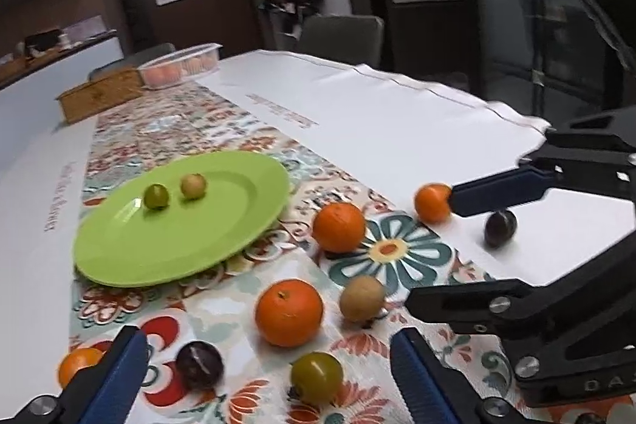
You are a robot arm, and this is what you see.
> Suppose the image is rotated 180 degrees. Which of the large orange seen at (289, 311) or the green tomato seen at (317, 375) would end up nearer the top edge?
the green tomato
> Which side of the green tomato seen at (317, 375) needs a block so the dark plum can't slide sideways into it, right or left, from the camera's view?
left
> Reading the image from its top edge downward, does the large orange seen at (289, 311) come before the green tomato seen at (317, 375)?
yes
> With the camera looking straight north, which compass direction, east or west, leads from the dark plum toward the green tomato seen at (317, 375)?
east
